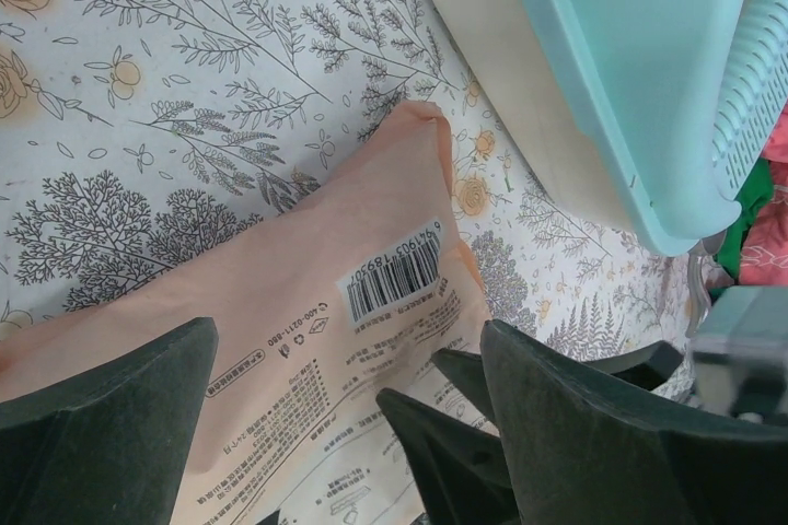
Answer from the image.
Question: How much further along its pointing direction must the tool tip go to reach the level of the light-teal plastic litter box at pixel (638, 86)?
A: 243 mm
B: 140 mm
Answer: B

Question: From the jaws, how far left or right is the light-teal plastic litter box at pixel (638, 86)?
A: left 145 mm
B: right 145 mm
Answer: B

